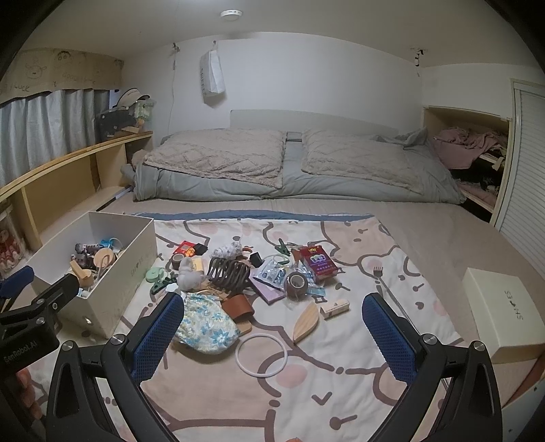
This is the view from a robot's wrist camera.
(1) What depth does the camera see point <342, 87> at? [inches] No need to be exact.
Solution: 41 inches
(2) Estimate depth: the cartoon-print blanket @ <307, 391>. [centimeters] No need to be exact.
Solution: 23 centimeters
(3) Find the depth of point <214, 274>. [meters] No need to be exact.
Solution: 0.41 meters
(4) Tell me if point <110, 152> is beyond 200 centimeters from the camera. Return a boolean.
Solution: false
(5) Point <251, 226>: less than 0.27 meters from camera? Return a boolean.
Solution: false
